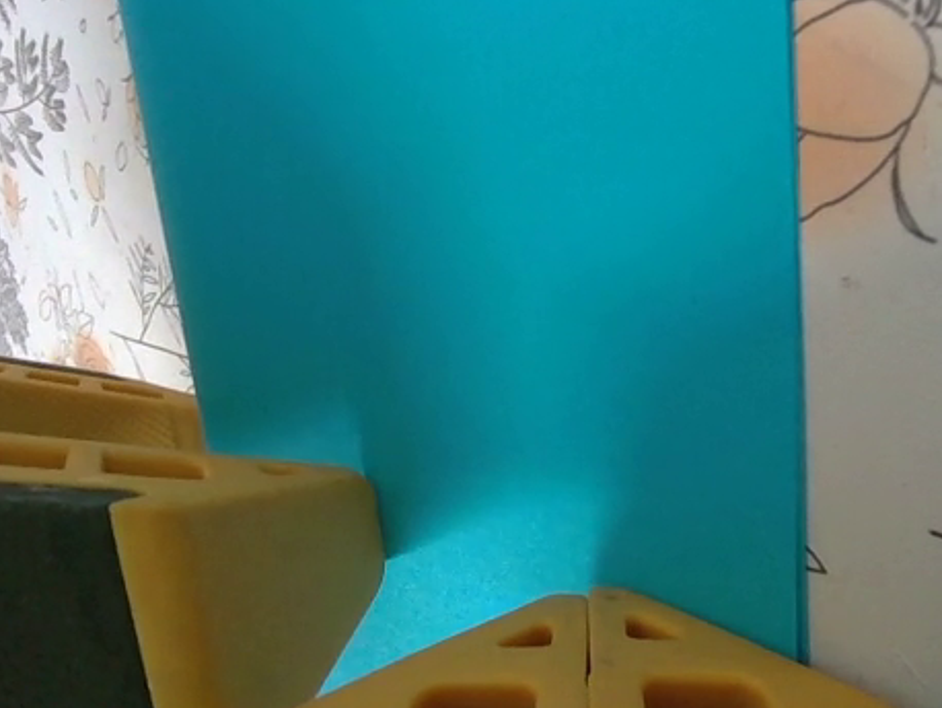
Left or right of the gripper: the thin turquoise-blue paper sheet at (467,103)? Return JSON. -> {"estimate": "left"}
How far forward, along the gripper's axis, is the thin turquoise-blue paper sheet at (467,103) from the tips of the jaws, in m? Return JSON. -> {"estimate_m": 0.018}
